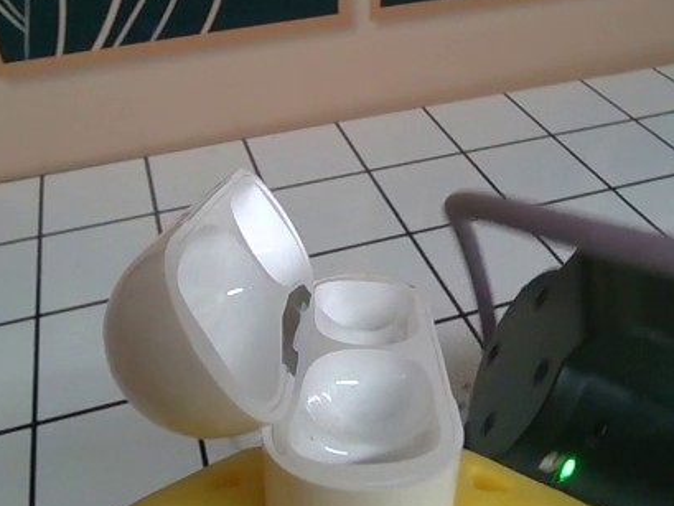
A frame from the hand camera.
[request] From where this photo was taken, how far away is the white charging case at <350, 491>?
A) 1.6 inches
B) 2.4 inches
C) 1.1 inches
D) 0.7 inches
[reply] B
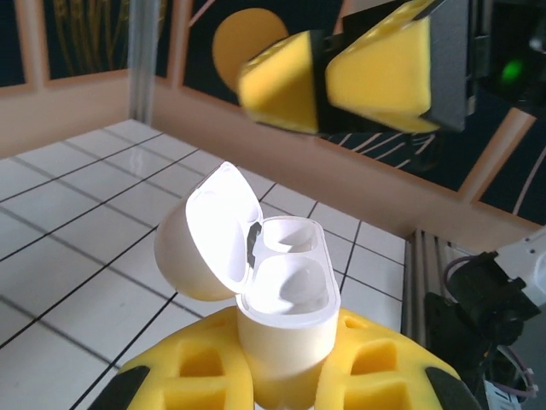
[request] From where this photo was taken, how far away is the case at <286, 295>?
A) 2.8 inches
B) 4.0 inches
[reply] A
